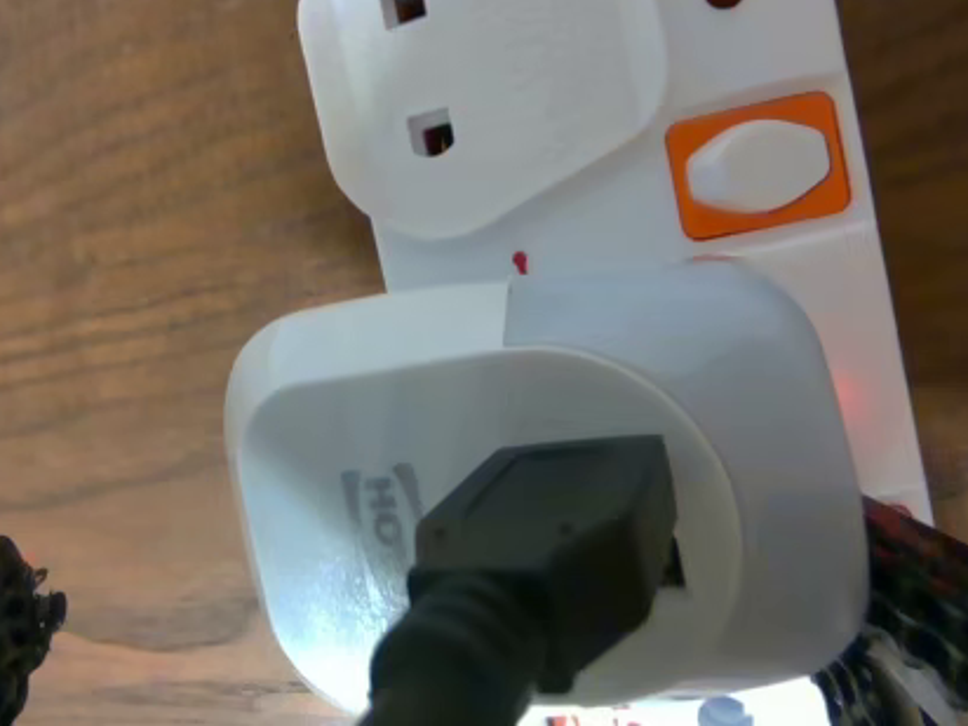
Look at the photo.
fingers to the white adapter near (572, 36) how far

About 7.2 cm from the white adapter near (572, 36).

